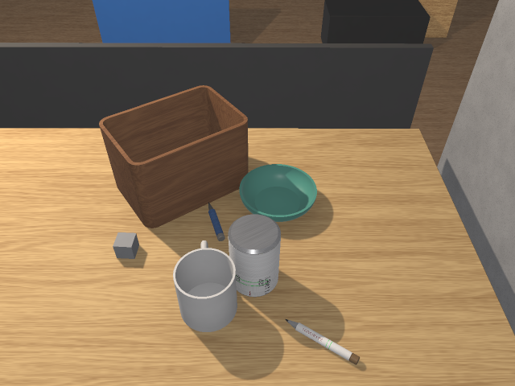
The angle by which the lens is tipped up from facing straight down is 46°.
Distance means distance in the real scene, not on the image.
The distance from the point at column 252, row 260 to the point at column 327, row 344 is 15.3 centimetres.
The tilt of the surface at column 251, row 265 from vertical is 0°.
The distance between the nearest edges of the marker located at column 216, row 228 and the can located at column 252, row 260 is 5.4 centimetres.
